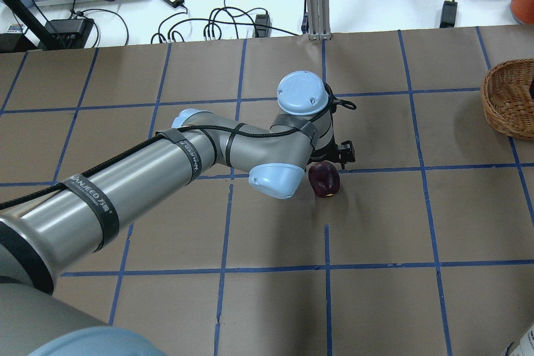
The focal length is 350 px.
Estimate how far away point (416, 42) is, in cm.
104.1
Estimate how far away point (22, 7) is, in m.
1.128
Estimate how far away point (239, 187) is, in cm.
87.7
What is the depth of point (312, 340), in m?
0.722
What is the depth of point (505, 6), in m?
1.193
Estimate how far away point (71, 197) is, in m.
0.333
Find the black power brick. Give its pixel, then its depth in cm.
(71, 33), 122.7 cm
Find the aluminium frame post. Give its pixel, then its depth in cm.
(319, 29), 103.0 cm
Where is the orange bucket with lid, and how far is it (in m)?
(528, 12), 1.106 m
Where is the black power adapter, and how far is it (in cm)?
(448, 19), 115.1 cm
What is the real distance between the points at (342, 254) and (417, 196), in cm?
23.3
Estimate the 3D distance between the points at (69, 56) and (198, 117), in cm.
87.7
